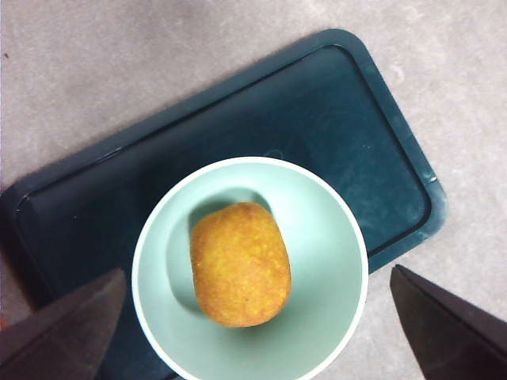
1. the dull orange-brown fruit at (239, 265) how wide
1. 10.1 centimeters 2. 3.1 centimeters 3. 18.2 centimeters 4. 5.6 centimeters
4
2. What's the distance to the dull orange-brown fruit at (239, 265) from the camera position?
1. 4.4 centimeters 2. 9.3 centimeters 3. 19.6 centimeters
3
